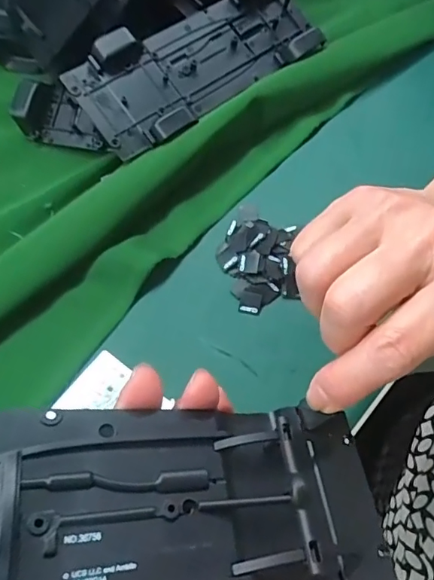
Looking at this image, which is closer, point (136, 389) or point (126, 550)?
point (126, 550)

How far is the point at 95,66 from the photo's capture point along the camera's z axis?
354 millimetres

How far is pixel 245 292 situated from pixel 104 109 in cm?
16.0

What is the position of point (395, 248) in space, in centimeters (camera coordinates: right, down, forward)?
(6.6, -1.5, 17.8)

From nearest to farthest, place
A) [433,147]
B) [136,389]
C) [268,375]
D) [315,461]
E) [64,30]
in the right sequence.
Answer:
[136,389]
[315,461]
[268,375]
[64,30]
[433,147]

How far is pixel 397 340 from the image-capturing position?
0.566 ft

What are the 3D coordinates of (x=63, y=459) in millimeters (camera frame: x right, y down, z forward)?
(-47, 53, 162)

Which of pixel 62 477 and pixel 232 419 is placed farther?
pixel 232 419

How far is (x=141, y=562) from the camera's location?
0.15 m

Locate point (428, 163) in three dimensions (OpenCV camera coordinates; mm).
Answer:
(185, -110, 420)

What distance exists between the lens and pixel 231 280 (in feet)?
1.12

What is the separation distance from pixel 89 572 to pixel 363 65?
15.32 inches

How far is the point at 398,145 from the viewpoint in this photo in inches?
16.16

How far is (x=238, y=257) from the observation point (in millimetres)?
339

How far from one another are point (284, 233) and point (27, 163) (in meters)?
0.20

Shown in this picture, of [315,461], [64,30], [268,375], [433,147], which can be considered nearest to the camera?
[315,461]

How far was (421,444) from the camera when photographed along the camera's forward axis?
0.35 metres

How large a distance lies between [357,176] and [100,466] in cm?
34.9

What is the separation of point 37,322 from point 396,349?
237mm

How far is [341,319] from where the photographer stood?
0.581 ft

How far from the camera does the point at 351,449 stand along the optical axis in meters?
0.21

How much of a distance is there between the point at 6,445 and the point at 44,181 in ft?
0.84

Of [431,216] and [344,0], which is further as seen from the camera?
[344,0]
